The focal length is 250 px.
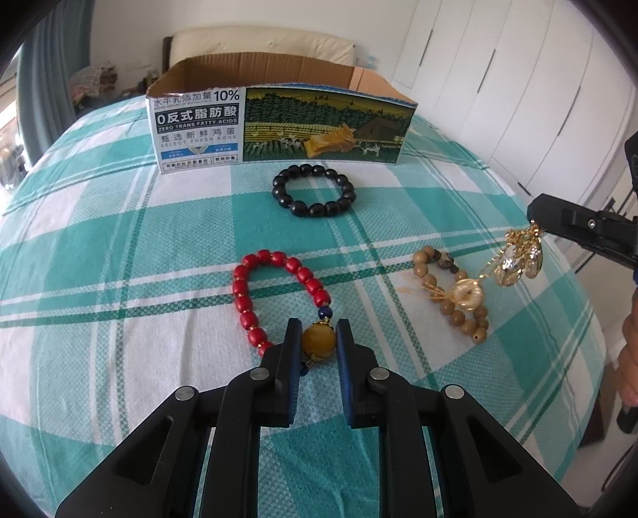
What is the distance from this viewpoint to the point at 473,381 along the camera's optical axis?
5.00 inches

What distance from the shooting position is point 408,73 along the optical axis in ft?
6.314

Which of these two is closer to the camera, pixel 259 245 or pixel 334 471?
pixel 334 471

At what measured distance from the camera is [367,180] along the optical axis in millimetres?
243

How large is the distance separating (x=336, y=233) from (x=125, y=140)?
12.61 inches

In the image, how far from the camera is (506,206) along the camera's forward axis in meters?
0.307

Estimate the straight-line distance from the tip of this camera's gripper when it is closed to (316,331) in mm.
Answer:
15

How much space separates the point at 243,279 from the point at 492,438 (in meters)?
0.139

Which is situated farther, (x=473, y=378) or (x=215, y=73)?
(x=215, y=73)

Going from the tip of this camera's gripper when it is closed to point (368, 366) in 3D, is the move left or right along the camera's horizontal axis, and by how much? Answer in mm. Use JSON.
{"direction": "right", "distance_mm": 19}

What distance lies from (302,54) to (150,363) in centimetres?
240.4

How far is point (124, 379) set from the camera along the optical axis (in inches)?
3.55

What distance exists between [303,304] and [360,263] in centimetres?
5.4

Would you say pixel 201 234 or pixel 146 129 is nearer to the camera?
pixel 201 234

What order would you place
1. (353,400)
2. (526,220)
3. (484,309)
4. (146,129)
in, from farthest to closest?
(526,220) → (146,129) → (484,309) → (353,400)

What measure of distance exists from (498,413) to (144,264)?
0.262 meters

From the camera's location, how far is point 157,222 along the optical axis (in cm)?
15.8

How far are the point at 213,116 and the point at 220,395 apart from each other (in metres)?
0.207

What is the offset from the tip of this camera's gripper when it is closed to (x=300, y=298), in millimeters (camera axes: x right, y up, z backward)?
(-10, 14, -15)

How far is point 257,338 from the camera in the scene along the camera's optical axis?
0.386ft

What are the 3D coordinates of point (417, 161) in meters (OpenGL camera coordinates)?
(0.141, 0.144, -0.306)

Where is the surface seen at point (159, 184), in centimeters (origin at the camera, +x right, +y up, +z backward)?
(-14.5, 7.4, -18.5)

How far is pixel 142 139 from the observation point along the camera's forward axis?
23.3 centimetres

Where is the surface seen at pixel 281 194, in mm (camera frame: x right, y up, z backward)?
(-28, 55, -188)

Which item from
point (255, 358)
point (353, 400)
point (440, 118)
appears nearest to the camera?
point (353, 400)

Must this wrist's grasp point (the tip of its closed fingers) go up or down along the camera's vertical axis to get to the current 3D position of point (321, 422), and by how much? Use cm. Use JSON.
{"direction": "down", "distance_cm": 4.3}

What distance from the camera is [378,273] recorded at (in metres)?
0.169
